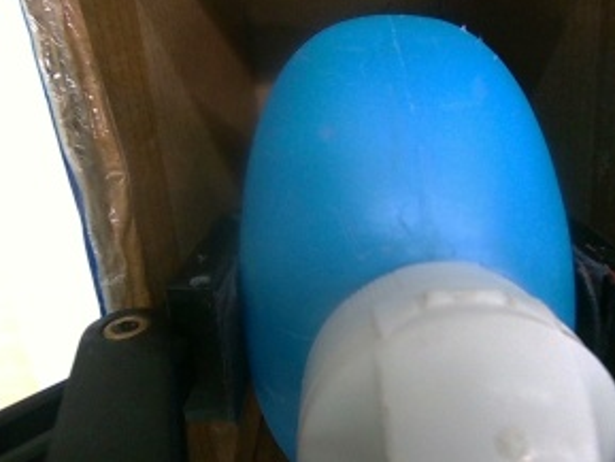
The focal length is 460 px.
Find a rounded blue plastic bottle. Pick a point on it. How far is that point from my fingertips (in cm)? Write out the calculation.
Where the fingertips would meet: at (388, 237), depth ≈ 11.4 cm
Rounded blue plastic bottle: at (401, 179), depth ≈ 7.1 cm
Ahead = object depth - fingertip depth = 7.1 - 11.4 = -4.3 cm
Right of the fingertips ≈ -0.2 cm
Down from the fingertips ≈ -1.2 cm
Straight-line distance = √(ahead² + right² + down²) = √((-4.3)² + (-0.2)² + (-1.2)²) = 4.5 cm
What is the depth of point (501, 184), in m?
0.07
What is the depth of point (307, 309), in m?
0.07
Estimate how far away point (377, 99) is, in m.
0.07
